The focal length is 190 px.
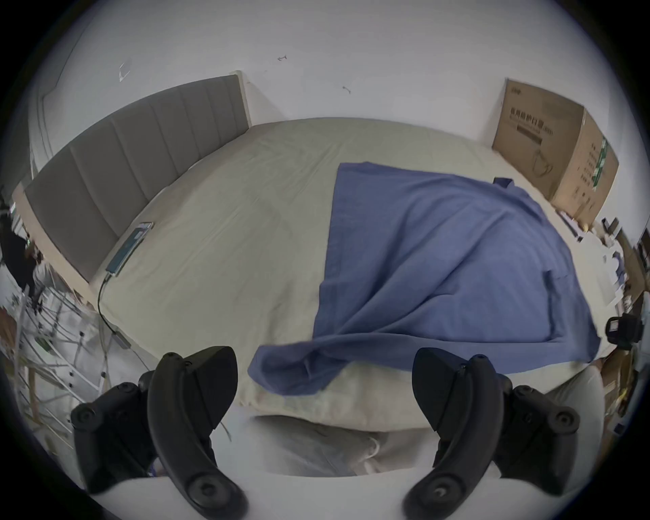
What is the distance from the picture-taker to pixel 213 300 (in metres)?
0.212

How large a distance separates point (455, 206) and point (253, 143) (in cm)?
71.4

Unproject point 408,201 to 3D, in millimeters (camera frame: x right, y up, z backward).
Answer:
(152, 109, -321)

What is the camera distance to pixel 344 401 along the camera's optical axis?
5.70 inches

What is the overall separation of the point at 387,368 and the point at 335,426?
7.4cm

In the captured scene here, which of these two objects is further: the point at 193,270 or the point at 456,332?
the point at 193,270

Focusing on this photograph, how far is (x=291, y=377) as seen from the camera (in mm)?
144

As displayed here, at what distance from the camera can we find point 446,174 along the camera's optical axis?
0.374 meters

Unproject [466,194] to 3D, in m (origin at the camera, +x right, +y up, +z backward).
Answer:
(0.309, 0.146, -0.331)

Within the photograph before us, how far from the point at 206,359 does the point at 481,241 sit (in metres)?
0.352

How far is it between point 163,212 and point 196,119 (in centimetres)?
48.0

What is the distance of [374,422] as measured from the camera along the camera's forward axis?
13.2 cm

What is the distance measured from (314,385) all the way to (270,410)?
0.169 ft

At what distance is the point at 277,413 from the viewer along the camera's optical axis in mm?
139

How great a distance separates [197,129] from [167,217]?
1.641ft

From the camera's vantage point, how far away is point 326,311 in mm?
198

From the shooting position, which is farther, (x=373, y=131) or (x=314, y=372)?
(x=373, y=131)

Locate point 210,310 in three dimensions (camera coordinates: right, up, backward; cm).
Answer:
(-14.0, -6.0, -20.4)

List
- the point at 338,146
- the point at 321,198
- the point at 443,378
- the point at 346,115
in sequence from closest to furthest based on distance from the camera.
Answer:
1. the point at 443,378
2. the point at 321,198
3. the point at 338,146
4. the point at 346,115

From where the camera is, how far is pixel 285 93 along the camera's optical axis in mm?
789

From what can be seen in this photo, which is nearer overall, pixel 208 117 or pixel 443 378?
pixel 443 378

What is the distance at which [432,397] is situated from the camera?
66 millimetres

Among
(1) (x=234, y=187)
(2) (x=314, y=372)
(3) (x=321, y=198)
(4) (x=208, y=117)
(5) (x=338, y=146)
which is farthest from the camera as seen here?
(4) (x=208, y=117)
